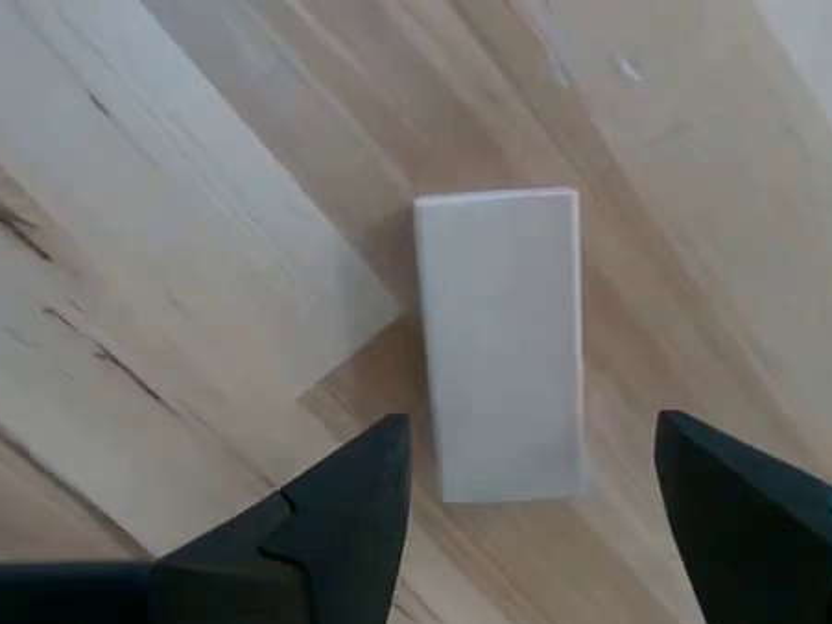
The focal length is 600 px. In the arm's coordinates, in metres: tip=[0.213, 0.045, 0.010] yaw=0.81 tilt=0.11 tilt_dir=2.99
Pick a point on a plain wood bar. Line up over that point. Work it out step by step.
Plain wood bar: pixel (499, 344)
Going straight down, the gripper lands at: (540, 411)
Offset right in the image ≈ -0.009 m
Offset up in the image ≈ 0.014 m
Image right, in the arm's axes = (cos(yaw), sin(yaw)) = (cos(0.81), sin(0.81)) = (0.689, 0.724)
Image up, in the arm's axes = (-sin(yaw), cos(yaw)) = (-0.724, 0.689)
Move = offset right · image right + offset up · image up = -0.009 · (0.689, 0.724) + 0.014 · (-0.724, 0.689) = (-0.016, 0.003) m
Target = tip + move = (0.213, 0.045) + (-0.016, 0.003) = (0.197, 0.048) m
Length of the move = √((-0.016)² + 0.003²) = 0.016 m
Lined up already (within 0.02 m)? 0.016 < 0.02, so yes
